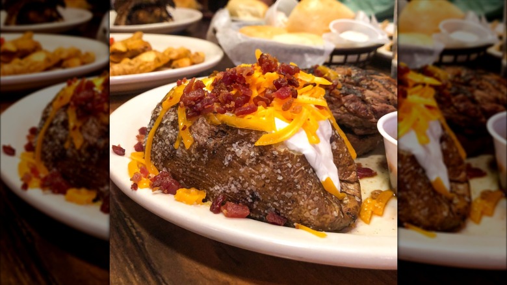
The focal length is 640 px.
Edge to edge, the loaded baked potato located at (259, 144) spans 3.6 in.
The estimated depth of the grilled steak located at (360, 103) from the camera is 17.1 in.
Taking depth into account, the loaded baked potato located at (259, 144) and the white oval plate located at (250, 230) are 2.2 in apart.
